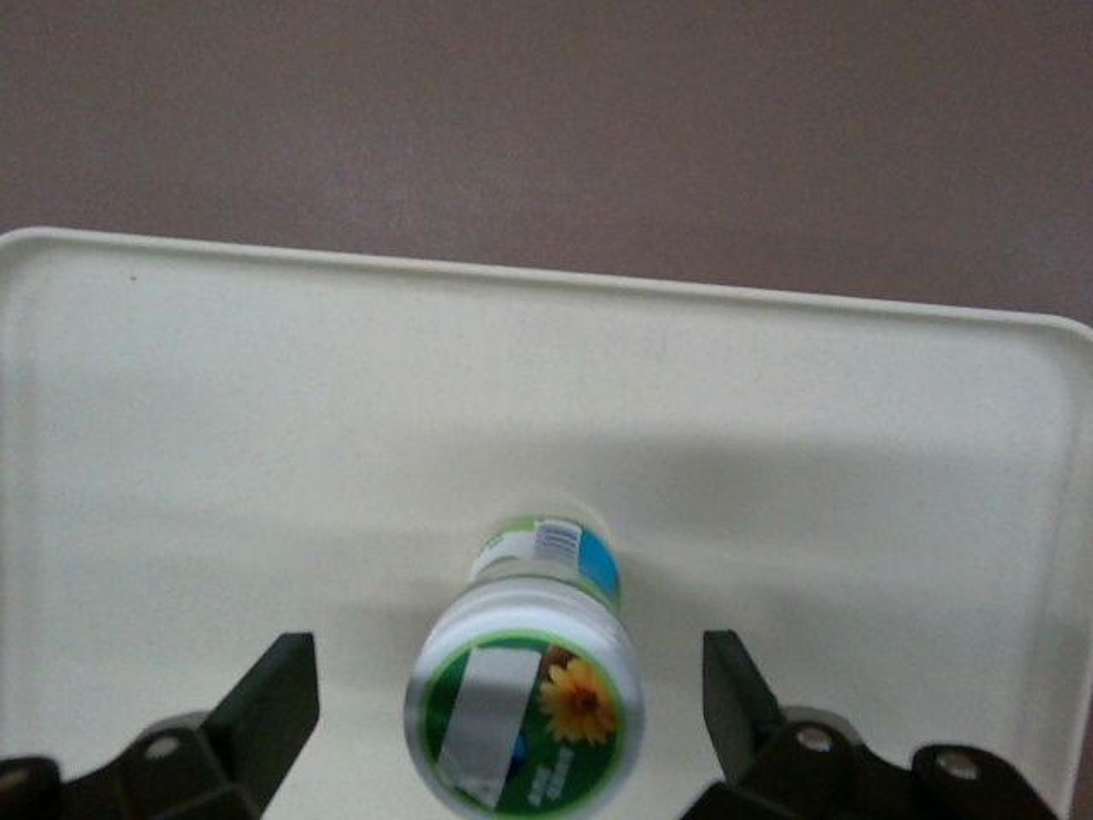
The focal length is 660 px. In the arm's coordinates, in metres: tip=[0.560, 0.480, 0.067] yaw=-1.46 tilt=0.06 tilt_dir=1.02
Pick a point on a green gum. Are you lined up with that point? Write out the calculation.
Green gum: pixel (525, 694)
Going straight down, the gripper lands at: (513, 637)
Gap right in the image ≈ 0.005 m
Gap up in the image ≈ -0.003 m
Image right, in the arm's axes = (cos(yaw), sin(yaw)) = (cos(-1.46), sin(-1.46)) = (0.111, -0.994)
Image up, in the arm's axes = (-sin(yaw), cos(yaw)) = (0.994, 0.111)
Move = gap right × image right + gap up × image up = 0.005 × (0.111, -0.994) + (-0.003) × (0.994, 0.111) = (-0.002, -0.005) m
Target = tip + move = (0.560, 0.480) + (-0.002, -0.005) = (0.558, 0.475) m
Distance to move = √((-0.002)² + (-0.005)²) = 0.005 m
Lined up (within 0.02 m)? 0.005 < 0.02, so yes
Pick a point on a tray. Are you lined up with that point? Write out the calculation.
Tray: pixel (257, 446)
Going straight down, the gripper lands at: (513, 637)
Gap right in the image ≈ -0.099 m
Gap up in the image ≈ 0.035 m
Image right, in the arm's axes = (cos(yaw), sin(yaw)) = (cos(-1.46), sin(-1.46)) = (0.111, -0.994)
Image up, in the arm's axes = (-sin(yaw), cos(yaw)) = (0.994, 0.111)
Move = gap right × image right + gap up × image up = -0.099 × (0.111, -0.994) + 0.035 × (0.994, 0.111) = (0.024, 0.102) m
Target = tip + move = (0.560, 0.480) + (0.024, 0.102) = (0.584, 0.582) m
Distance to move = √(0.024² + 0.102²) = 0.105 m
Lined up (within 0.02 m)? 0.105 ≥ 0.02, so no
